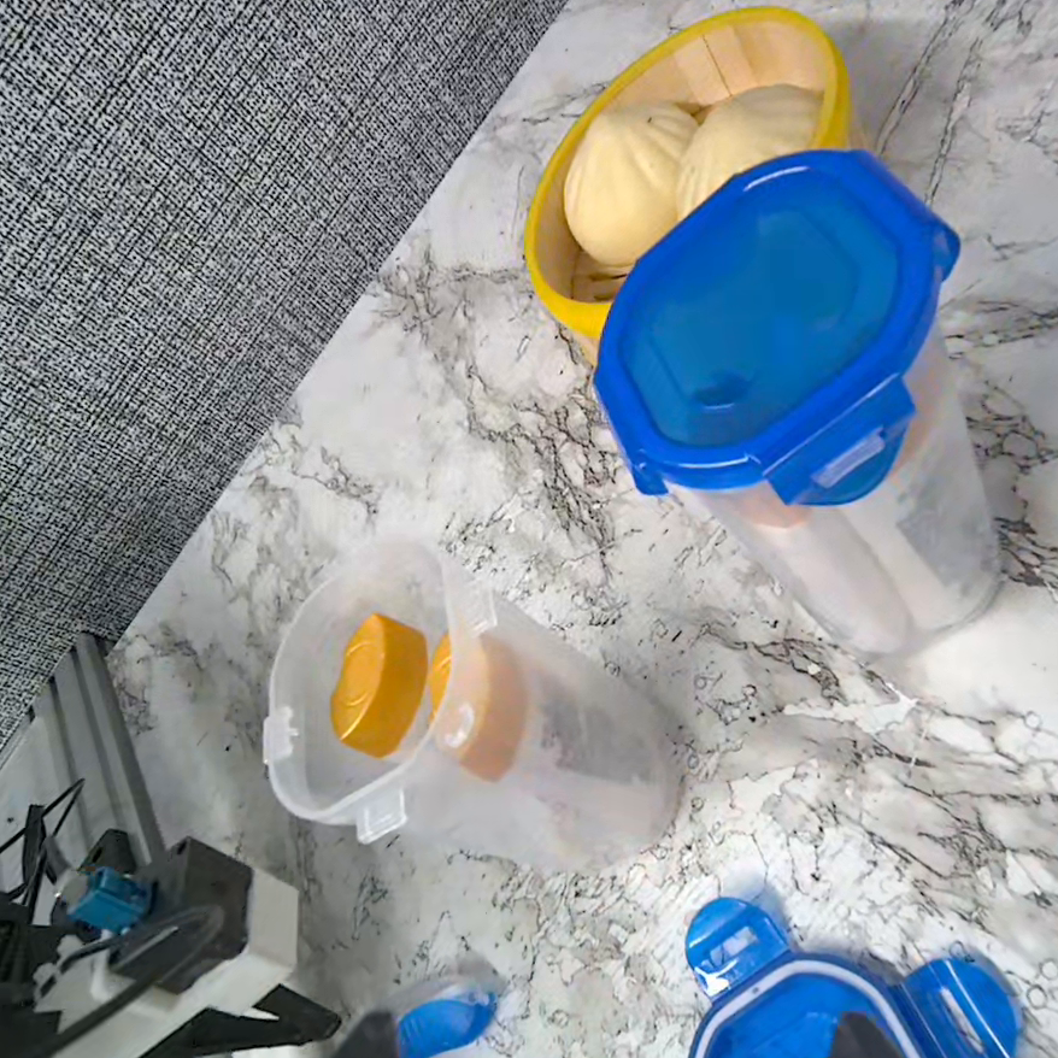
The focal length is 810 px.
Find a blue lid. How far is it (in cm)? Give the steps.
Location: (769, 321)
Edges: (725, 488), (821, 151)
Size in pixels = sqrt((821 - 725)^2 + (488 - 151)^2) = 350 px
Physical size: about 8.4 cm
Distance from the camera = focal length * physical size / size in pixels = 810 * 8.4 / 350 = 19.4 cm
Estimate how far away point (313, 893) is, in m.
0.412
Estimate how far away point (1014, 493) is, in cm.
29.5
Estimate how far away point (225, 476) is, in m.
0.698
